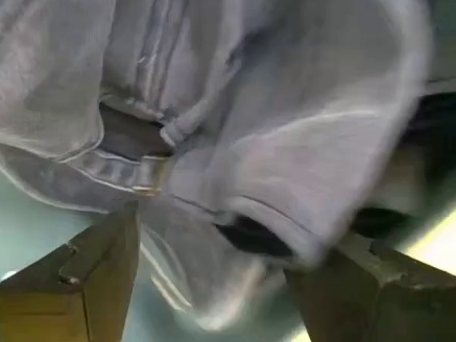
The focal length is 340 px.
Is the denim hat located at x=185, y=102 less than 2.2 cm from the gripper's fingertips? Answer yes or no.

no

